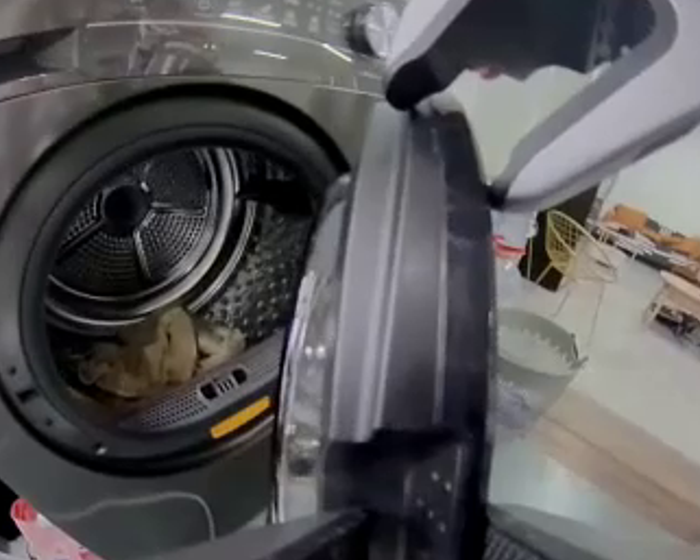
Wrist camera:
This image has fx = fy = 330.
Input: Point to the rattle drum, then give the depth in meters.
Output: This photo doesn't show any rattle drum.
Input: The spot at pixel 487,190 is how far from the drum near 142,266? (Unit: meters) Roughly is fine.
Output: 0.69 m
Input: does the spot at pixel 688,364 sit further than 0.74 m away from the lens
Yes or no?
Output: yes
